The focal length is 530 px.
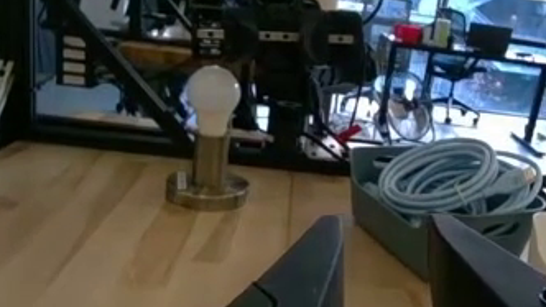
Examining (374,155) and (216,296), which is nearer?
(216,296)

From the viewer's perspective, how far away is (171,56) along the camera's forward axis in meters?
1.559

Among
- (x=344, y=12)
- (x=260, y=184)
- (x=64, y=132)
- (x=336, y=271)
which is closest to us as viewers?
(x=336, y=271)

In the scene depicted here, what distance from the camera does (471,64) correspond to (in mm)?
3993

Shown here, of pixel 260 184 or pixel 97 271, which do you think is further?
pixel 260 184

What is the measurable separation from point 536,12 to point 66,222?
4518mm

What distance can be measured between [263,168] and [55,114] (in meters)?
0.323

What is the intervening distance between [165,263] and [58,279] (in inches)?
3.37

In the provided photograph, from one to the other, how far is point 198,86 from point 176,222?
15.0 centimetres

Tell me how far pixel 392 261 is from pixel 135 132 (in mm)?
443

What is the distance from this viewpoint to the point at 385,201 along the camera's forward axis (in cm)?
55.9

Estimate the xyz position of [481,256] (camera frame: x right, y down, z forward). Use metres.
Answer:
(0.034, 0.017, 0.084)

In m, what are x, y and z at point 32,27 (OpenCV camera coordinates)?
(-0.307, -0.164, 0.738)

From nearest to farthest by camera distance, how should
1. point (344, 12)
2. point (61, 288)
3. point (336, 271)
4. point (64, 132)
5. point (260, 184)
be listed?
1. point (336, 271)
2. point (61, 288)
3. point (344, 12)
4. point (260, 184)
5. point (64, 132)

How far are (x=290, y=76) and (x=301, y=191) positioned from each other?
15.6 centimetres

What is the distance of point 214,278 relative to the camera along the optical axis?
479mm

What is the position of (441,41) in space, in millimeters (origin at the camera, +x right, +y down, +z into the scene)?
(1241, -824, 3825)

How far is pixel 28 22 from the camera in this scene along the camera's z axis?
0.731 meters

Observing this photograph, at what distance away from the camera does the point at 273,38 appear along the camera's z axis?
61.3 centimetres

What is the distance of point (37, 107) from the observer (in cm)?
78.7

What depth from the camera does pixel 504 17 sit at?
422.3 centimetres

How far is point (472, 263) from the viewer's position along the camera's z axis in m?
0.083

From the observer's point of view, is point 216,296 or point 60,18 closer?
point 216,296
